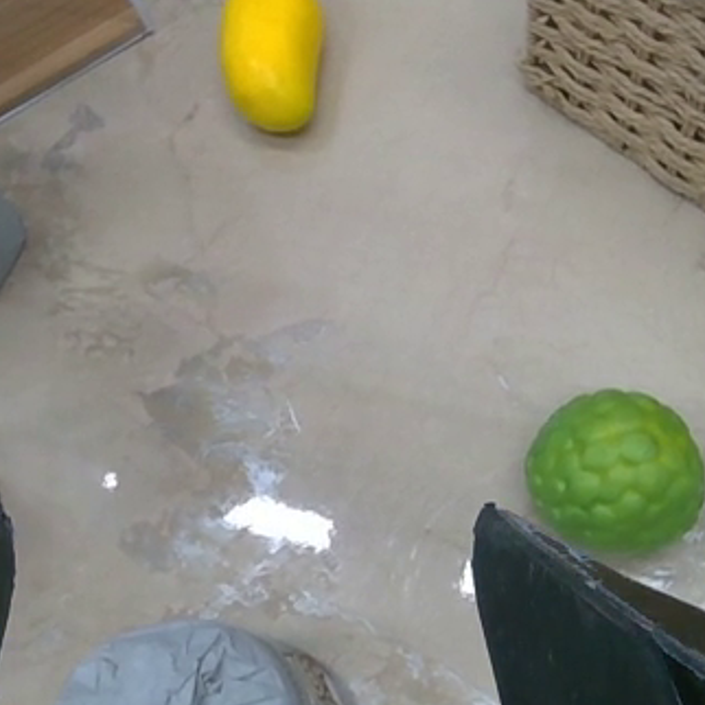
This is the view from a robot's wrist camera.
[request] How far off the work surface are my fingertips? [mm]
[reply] I'd estimate 300 millimetres.
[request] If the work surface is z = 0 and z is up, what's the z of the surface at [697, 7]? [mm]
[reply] It's 120 millimetres up.
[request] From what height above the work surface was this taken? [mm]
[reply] The camera is at 439 millimetres.
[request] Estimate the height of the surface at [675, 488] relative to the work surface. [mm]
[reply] Its height is 61 millimetres.
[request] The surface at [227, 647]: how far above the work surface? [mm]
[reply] Its height is 118 millimetres.
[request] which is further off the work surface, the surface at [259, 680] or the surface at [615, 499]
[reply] It's the surface at [259, 680].
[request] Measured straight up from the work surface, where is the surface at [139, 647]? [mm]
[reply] It's 119 millimetres up.
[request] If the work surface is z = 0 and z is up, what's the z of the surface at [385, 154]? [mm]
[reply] It's 0 millimetres up.
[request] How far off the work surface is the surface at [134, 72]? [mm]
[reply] Its height is 0 millimetres.
